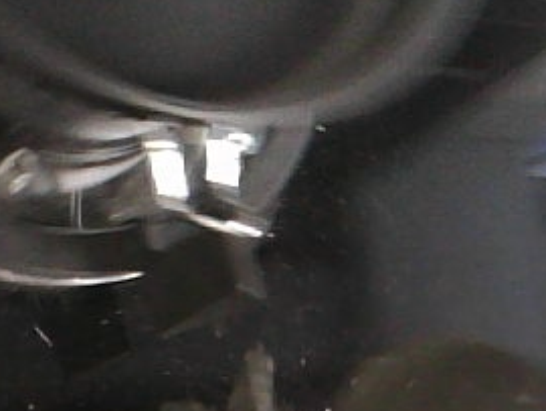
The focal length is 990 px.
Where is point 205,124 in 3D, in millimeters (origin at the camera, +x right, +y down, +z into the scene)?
(-14, -17, 209)

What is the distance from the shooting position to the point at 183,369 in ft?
0.92

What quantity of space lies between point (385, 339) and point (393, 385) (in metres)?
0.01

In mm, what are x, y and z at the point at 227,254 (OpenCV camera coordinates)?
(-10, 11, 226)

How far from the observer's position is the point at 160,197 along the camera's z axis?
0.767 feet

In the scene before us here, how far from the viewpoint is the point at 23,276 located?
257 millimetres

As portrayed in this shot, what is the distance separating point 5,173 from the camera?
0.26 meters

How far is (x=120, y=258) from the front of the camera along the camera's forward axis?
0.27m

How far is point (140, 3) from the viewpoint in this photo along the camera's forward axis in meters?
0.23

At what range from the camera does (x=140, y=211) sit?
276 millimetres

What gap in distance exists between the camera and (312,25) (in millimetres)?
252

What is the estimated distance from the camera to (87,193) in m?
0.27

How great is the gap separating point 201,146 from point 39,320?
6.9 cm

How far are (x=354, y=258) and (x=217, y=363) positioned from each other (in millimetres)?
62

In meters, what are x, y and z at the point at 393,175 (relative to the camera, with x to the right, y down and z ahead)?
(0.041, -0.010, 0.340)

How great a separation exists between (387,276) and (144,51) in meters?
0.13
